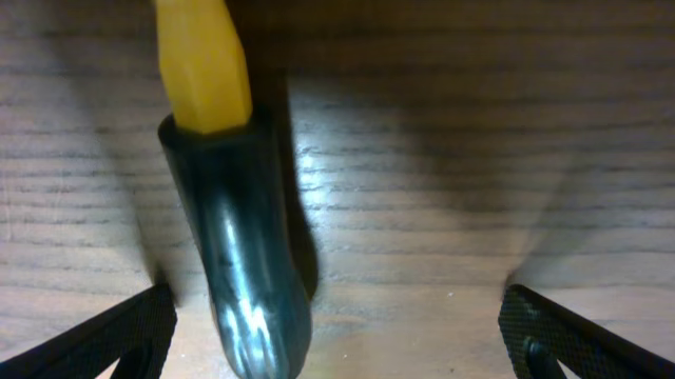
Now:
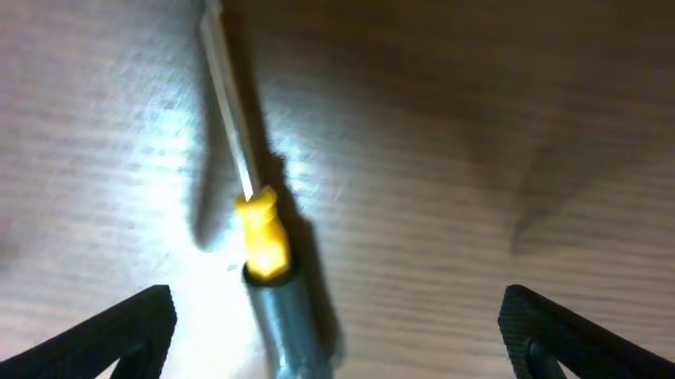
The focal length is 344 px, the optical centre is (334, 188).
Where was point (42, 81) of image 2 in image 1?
out of view
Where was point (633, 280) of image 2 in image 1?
out of view
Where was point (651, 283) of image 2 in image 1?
out of view
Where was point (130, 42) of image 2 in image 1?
out of view
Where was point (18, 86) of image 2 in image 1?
out of view
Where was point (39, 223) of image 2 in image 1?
out of view
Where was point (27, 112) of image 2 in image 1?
out of view
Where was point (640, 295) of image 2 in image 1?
out of view
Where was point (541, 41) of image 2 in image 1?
out of view
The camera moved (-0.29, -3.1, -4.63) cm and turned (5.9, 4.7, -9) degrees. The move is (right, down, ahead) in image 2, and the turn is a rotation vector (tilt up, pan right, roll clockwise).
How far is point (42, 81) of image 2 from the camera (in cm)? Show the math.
In image 1: out of view, so can't triangulate
Estimated depth: about 8.2 cm
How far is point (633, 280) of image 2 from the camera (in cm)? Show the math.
In image 1: out of view, so can't triangulate
Estimated depth: about 11.3 cm
